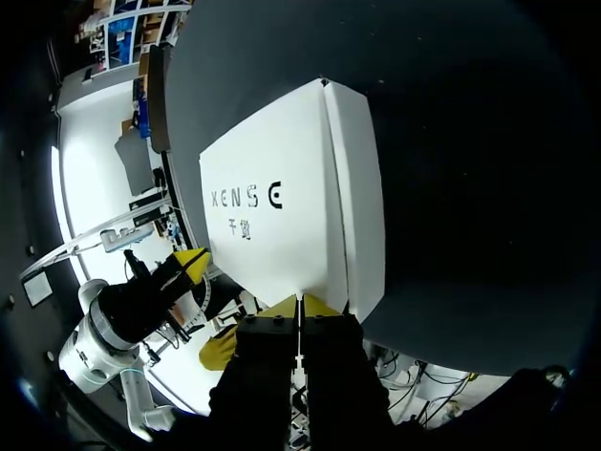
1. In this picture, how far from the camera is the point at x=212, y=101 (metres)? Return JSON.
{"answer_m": 0.236}
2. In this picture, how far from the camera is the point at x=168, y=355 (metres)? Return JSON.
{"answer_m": 2.257}
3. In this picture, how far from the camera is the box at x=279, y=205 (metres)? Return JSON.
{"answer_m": 0.109}
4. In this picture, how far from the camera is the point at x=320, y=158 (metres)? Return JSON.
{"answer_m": 0.086}
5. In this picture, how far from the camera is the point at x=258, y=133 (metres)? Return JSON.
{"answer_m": 0.109}
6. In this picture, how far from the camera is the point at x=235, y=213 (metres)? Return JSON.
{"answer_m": 0.152}
